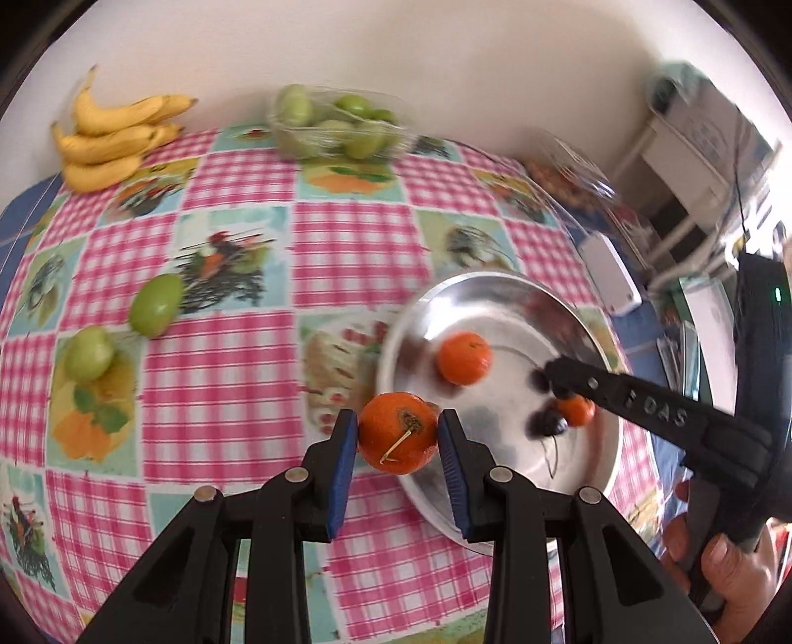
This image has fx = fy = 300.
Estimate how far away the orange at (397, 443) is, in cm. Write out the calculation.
True size ≈ 3.4 cm
Edge pixels: (397, 392), (397, 474)
Apparent size = 474 - 392 = 82 px
Distance from the camera = focal length × true size / apparent size = 300 × 3.4 / 82 = 12.4 cm
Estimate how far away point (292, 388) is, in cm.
19.9
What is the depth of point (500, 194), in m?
0.37
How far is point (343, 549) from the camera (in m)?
0.16
